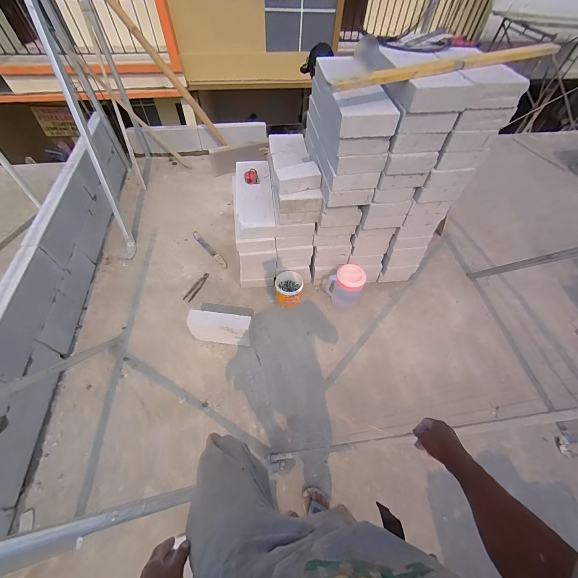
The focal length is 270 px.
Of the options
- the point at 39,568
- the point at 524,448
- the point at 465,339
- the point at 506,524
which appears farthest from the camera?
the point at 465,339

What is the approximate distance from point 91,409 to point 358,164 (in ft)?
5.304

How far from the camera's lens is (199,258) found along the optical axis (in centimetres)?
180.5

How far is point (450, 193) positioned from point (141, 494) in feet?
6.062

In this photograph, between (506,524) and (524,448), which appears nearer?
(506,524)

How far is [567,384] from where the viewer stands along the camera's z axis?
1.400 metres

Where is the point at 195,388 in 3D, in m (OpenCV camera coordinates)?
(-0.462, 0.493, 1.326)

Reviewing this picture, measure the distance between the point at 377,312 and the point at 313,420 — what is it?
733mm

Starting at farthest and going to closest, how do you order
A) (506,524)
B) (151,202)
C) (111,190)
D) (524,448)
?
1. (151,202)
2. (111,190)
3. (524,448)
4. (506,524)

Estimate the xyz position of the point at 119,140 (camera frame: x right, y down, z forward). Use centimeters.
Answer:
(-139.1, -122.0, 219.8)

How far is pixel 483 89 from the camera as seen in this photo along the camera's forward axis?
87.0cm

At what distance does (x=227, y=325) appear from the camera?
1.308 m

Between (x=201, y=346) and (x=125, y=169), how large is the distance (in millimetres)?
1886

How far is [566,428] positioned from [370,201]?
1.410 metres

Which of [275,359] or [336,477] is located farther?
[275,359]

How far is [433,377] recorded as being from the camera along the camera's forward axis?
1.414 m

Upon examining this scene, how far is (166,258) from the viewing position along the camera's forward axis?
180.2 centimetres

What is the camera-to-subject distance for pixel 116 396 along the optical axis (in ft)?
4.248

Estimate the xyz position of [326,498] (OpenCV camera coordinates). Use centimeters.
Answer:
(15.1, 85.1, 109.0)

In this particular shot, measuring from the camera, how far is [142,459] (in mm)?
1169

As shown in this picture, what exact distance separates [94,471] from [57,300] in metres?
0.835

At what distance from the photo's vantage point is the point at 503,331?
61.60 inches

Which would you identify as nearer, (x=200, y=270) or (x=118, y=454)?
(x=118, y=454)
